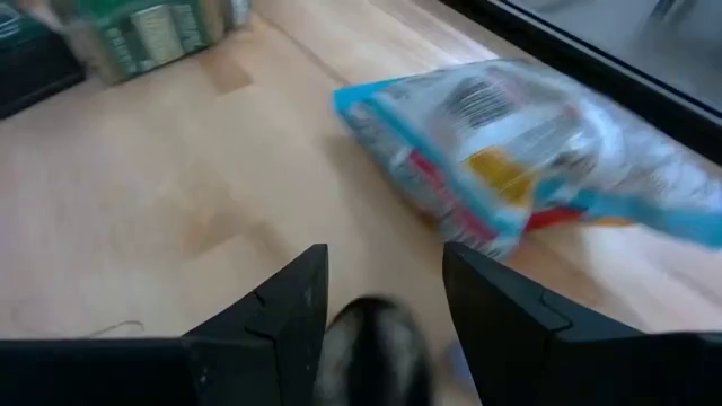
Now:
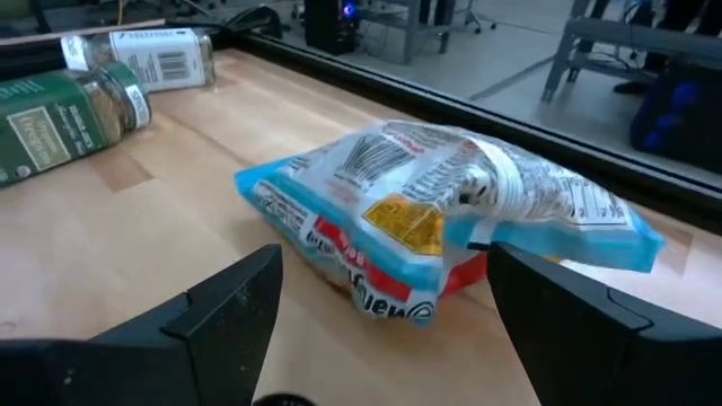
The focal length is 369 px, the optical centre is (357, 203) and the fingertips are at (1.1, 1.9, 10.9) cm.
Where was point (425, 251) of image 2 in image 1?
[517, 204]
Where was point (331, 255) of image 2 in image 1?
[423, 188]
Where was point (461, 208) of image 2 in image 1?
[556, 170]
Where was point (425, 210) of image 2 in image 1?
[524, 168]
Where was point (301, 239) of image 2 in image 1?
[394, 166]
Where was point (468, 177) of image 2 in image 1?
[571, 145]
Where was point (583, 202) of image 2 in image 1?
[677, 180]
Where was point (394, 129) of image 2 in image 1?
[499, 73]
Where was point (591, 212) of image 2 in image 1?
[682, 191]
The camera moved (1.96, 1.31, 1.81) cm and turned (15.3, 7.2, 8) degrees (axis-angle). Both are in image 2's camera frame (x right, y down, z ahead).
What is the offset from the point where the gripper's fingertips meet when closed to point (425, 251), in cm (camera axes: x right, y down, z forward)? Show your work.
Same point in image 1: (517, 204)
Lens distortion: small
With the camera's turn undone = (517, 204) rotated by (-15.3, -7.2, -8) degrees = (474, 283)
Shift in x = 474 - 425 = 49 px
Pixels from centre = 474 - 357 = 117 px
Depth = (focal length * move right - pixels from centre * move ahead) / shift = (369 * 1.96 - 117 * 1.81) / 49 = (723.24 - 211.77) / 49 = 511.47 / 49 = 10.4 cm
Right of the camera = (x - centre x) * depth / focal length = (425 - 357) * 10.4 / 369 = 1.9 cm
Down from the camera = (y - centre y) * depth / focal length = (251 - 203) * 10.4 / 369 = 1.4 cm
Offset = (right, down, depth) - fingertips = (1.9, 1.4, 10.4) - (1.1, 1.9, 10.9) = (0.8, -0.5, -0.5) cm
Between the fingers? yes
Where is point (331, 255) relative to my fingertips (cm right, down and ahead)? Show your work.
Same point in image 1: (423, 188)
Lens distortion: small
With the camera's turn undone = (423, 188) rotated by (-15.3, -7.2, -8) degrees = (381, 281)
Shift in x = 381 - 331 = 50 px
Pixels from centre = 381 - 357 = 24 px
Depth = (focal length * move right - pixels from centre * move ahead) / shift = (369 * 1.96 - 24 * 1.81) / 50 = (723.24 - 43.44) / 50 = 679.8 / 50 = 13.6 cm
Right of the camera = (x - centre x) * depth / focal length = (331 - 357) * 13.6 / 369 = -1.0 cm
Down from the camera = (y - centre y) * depth / focal length = (255 - 203) * 13.6 / 369 = 1.9 cm
Offset = (right, down, depth) - fingertips = (-1.0, 1.9, 13.6) - (1.1, 1.9, 10.9) = (-2.1, 0.0, 2.7) cm
Between the fingers? no
